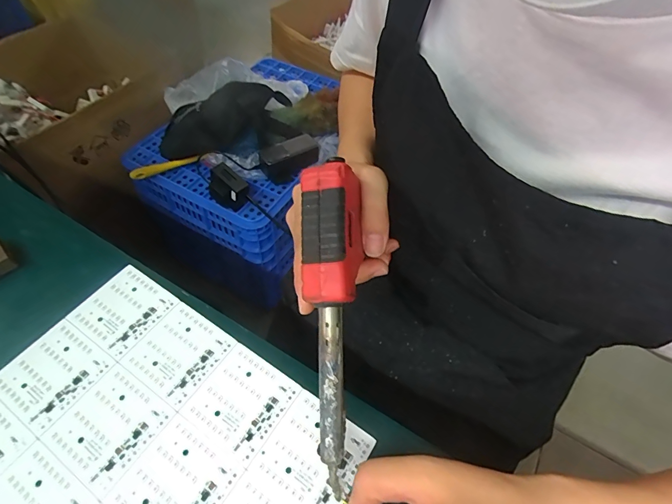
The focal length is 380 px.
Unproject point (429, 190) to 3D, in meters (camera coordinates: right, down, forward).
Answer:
(0.067, -0.044, 0.272)

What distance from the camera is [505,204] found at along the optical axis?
0.680 feet

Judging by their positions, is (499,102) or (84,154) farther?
(84,154)

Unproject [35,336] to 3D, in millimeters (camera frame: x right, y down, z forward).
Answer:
(-209, 59, 264)

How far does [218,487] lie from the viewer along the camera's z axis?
221mm

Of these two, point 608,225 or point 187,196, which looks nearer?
point 608,225

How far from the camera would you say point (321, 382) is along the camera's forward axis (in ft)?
0.704

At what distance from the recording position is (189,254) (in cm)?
100.7

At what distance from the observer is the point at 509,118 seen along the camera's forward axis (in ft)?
0.735

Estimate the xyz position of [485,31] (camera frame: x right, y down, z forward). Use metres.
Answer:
(0.083, -0.122, 0.210)

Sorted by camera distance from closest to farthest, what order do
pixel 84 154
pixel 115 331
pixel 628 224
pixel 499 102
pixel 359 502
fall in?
pixel 628 224
pixel 359 502
pixel 499 102
pixel 115 331
pixel 84 154

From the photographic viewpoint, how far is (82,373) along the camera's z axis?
0.826 ft

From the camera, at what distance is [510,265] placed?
236mm

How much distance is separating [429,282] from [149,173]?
718 millimetres

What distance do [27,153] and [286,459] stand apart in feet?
2.473

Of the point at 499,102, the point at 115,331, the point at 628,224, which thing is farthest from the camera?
the point at 115,331

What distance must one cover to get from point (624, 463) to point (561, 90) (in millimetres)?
1082

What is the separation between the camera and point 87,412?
0.239 m

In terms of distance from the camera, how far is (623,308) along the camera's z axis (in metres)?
0.210

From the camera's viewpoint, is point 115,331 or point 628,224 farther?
point 115,331

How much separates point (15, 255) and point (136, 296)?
108 mm

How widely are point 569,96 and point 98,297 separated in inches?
12.95

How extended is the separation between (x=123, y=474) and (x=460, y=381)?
0.890 ft
